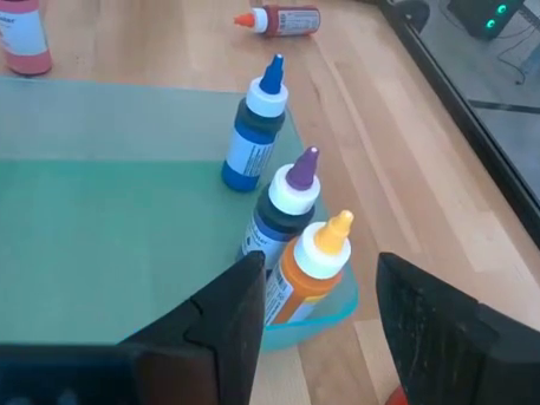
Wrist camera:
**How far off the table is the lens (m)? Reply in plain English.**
The lens's height over the table is 0.252 m.

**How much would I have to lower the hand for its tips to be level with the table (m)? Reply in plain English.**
The tool tip's height over the table is 0.161 m.

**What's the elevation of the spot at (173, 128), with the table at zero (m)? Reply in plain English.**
The spot at (173, 128) is 0.031 m above the table.

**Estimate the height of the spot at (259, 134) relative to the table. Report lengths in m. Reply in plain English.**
The spot at (259, 134) is 0.069 m above the table.

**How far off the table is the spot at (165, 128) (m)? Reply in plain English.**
Relative to the table, the height of the spot at (165, 128) is 0.031 m.

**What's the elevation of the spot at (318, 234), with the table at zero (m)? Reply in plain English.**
The spot at (318, 234) is 0.101 m above the table.

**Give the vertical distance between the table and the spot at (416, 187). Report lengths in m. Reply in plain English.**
Relative to the table, the height of the spot at (416, 187) is 0.000 m.

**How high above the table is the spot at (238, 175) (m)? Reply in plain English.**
Relative to the table, the height of the spot at (238, 175) is 0.022 m.

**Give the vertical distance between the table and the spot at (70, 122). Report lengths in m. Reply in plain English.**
Relative to the table, the height of the spot at (70, 122) is 0.031 m.

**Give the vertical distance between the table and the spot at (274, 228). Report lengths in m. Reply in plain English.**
The spot at (274, 228) is 0.068 m above the table.

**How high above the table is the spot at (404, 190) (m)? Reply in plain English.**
The spot at (404, 190) is 0.000 m above the table.

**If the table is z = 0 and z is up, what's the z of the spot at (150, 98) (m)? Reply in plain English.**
Measured up from the table, the spot at (150, 98) is at 0.058 m.

